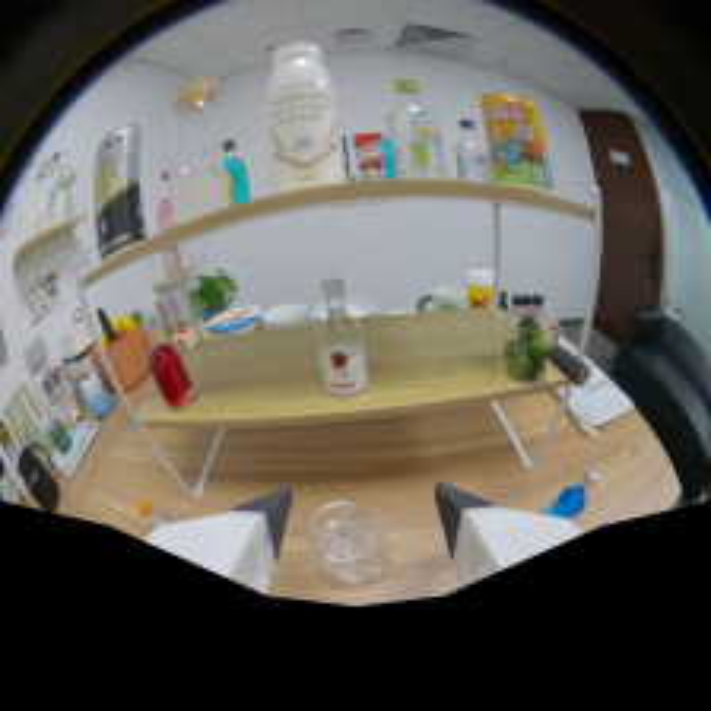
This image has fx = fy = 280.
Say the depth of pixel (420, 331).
34.2 centimetres
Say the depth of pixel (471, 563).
7.0 centimetres
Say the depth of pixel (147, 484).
32.9 centimetres
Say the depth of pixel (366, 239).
186.3 centimetres
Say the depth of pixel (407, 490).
31.9 centimetres
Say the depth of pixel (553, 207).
14.2 centimetres
